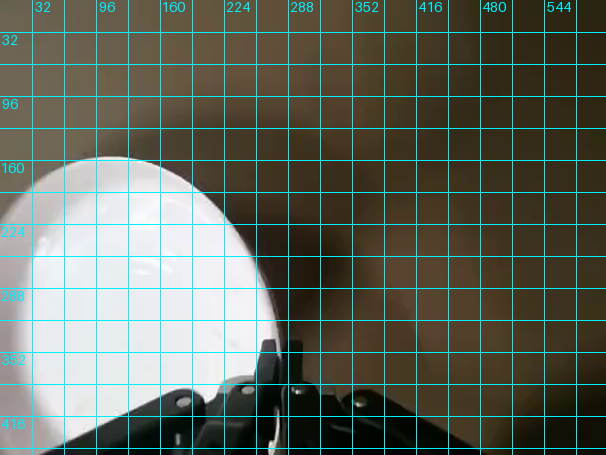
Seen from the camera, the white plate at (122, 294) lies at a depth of 186 millimetres.
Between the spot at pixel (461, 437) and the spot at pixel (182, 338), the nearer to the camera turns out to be the spot at pixel (182, 338).
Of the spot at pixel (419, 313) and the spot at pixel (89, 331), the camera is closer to the spot at pixel (89, 331).
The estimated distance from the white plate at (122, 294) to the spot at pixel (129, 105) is 103 millimetres.
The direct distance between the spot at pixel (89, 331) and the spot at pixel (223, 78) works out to 155 millimetres.
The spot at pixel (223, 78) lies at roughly 205 millimetres from the camera.
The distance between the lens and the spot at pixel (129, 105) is 202 millimetres.
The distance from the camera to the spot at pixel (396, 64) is 213 millimetres.
